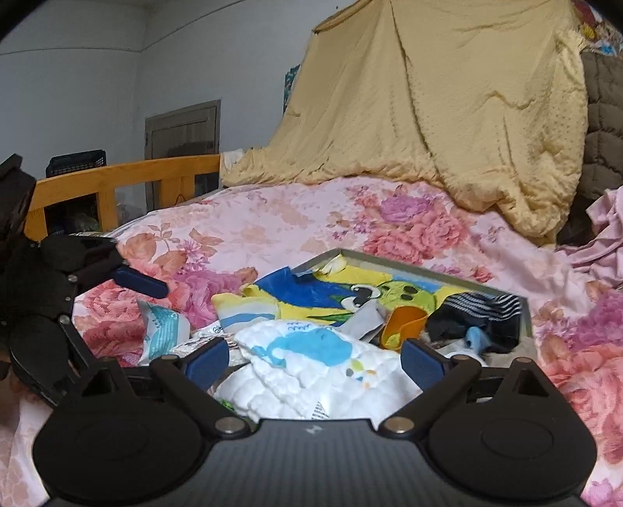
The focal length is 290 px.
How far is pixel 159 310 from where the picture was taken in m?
0.246

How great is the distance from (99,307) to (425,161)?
806 mm

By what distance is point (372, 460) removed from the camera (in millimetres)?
45

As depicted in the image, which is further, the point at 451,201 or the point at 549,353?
the point at 451,201

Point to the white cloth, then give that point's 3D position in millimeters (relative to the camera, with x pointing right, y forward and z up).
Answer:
(311, 360), at (-2, 168, -54)

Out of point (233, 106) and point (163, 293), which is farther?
point (233, 106)

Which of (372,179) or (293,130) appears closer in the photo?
(372,179)

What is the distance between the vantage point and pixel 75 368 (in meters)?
0.114

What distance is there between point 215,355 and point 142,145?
251.6 centimetres

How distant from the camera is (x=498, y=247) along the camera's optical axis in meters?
0.480

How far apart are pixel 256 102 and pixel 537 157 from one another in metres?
1.360

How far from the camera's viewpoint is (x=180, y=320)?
248mm

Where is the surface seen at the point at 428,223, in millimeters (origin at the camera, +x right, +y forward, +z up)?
(256, 614, 106)

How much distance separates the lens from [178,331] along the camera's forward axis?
240mm

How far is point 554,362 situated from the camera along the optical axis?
248mm

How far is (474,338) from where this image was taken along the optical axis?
220 mm

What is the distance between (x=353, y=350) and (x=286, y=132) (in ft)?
3.648

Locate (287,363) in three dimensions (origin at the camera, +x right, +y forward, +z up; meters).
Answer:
(-0.016, 0.164, -0.055)
